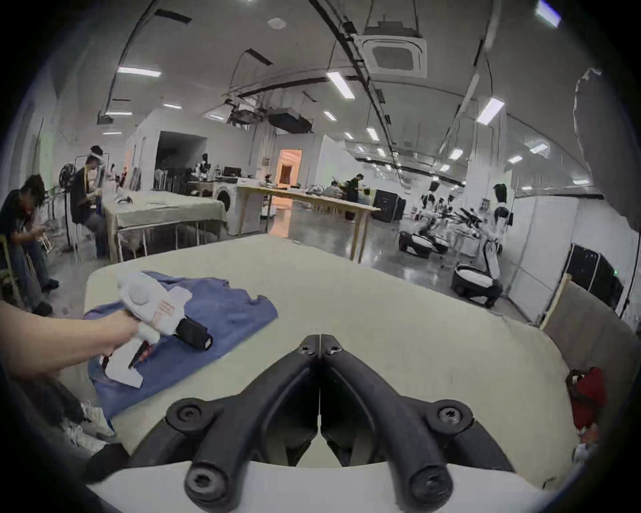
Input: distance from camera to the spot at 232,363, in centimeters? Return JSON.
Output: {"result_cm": 32}
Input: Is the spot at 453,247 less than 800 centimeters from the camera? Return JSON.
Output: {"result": true}
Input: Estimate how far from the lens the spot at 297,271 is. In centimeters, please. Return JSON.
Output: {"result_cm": 82}
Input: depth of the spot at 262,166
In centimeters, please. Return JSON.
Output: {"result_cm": 698}
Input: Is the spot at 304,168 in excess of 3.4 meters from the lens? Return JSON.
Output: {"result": true}
